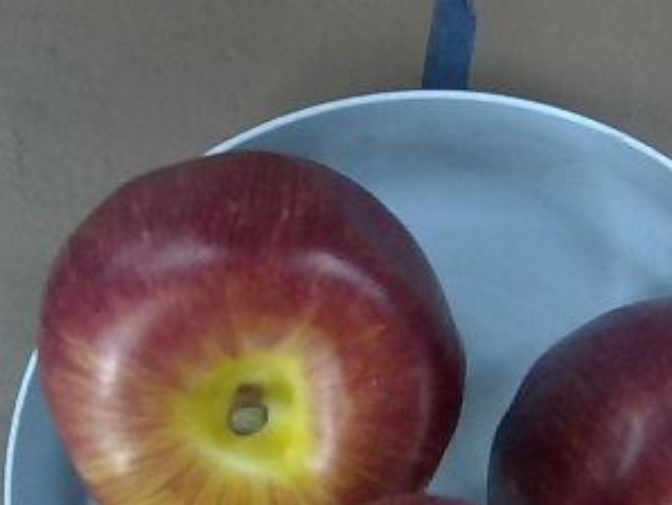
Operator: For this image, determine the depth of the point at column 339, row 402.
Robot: Estimated at 6.7 inches.
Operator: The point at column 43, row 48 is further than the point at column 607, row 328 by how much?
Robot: That's about 1.3 inches.
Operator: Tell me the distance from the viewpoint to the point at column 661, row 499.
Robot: 6.8 inches from the camera.
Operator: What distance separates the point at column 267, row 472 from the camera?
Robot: Looks like 6.8 inches.
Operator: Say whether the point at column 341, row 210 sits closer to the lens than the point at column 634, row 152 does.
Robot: Yes
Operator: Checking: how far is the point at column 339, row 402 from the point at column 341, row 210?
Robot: Somewhere around 1.3 inches.
